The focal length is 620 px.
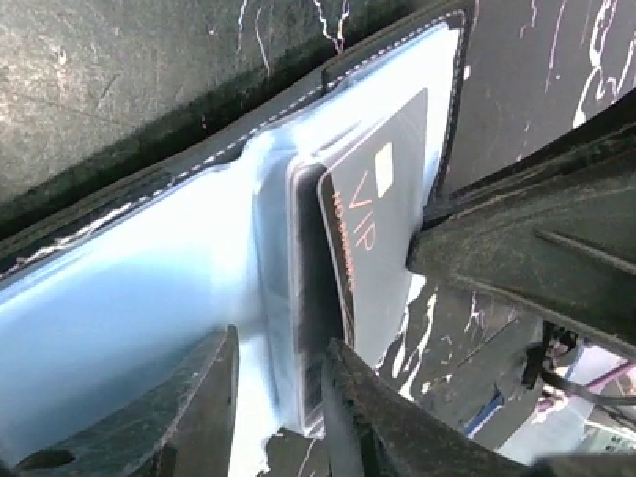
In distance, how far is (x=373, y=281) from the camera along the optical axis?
16.6 centimetres

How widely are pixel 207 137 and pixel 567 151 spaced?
0.109 meters

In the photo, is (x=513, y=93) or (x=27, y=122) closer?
(x=27, y=122)

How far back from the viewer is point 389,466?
7.2 cm

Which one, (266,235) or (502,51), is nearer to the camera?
(266,235)

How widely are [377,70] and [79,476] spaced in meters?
0.110

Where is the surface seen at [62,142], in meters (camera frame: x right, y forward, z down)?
(-0.042, 0.100, -0.016)

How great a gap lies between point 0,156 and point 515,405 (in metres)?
0.399

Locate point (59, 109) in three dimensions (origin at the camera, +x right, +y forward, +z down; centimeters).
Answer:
(-4.2, 9.8, -2.1)

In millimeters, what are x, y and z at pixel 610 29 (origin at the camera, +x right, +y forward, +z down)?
(129, 283, -92)

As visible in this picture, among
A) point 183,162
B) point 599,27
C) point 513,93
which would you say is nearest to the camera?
point 183,162

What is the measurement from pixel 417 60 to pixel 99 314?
97 mm

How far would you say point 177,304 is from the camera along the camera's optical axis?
4.83 inches

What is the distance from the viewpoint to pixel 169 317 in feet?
0.399

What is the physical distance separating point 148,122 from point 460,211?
101 millimetres

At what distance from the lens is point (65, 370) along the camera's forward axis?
0.104 meters

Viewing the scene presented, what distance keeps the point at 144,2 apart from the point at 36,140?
0.029 m

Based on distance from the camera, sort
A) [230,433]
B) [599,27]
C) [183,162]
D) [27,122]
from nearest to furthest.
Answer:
1. [27,122]
2. [183,162]
3. [230,433]
4. [599,27]

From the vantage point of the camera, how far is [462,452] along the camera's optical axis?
7.9cm

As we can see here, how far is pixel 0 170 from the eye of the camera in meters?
0.094

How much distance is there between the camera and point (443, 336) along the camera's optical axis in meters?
0.269

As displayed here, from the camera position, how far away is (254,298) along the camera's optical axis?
0.144 metres

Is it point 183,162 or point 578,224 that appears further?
point 578,224
